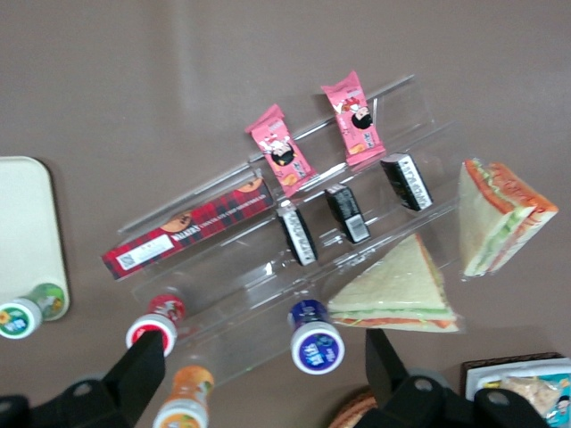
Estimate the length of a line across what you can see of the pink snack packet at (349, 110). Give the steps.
Actual size ≈ 11.5 cm
Opposite edges: (339, 83), (367, 157)
Size in pixels = √((367 - 339)² + (157 - 83)²) = 79 px
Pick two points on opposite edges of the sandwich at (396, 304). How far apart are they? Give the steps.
Actual size ≈ 11.0 cm
Opposite edges: (358, 326), (442, 278)
Size in pixels = √((442 - 358)² + (326 - 278)²) = 97 px
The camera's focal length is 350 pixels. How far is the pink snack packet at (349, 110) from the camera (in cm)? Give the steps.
Depth = focal length · actual size / size in pixels = 350 · 11.5 / 79 = 50.9 cm
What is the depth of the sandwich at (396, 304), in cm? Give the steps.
Depth = focal length · actual size / size in pixels = 350 · 11.0 / 97 = 39.7 cm
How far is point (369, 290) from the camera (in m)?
0.404
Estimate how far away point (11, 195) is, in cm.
53.1
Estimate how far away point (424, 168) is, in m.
0.579
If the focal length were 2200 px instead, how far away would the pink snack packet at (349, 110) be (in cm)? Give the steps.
Depth = focal length · actual size / size in pixels = 2200 · 11.5 / 79 = 320.3 cm
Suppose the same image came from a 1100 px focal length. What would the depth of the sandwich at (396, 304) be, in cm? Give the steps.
Depth = focal length · actual size / size in pixels = 1100 · 11.0 / 97 = 124.7 cm
